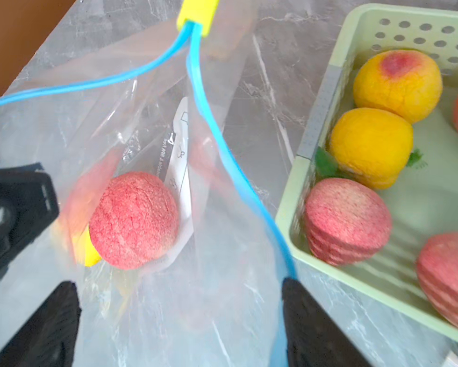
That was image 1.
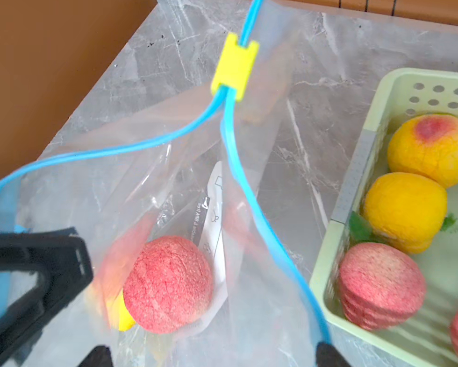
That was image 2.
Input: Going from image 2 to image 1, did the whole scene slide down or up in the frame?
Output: up
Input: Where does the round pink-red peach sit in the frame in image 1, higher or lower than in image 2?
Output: higher
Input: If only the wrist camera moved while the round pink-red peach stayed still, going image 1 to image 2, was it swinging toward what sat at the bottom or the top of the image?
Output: the top
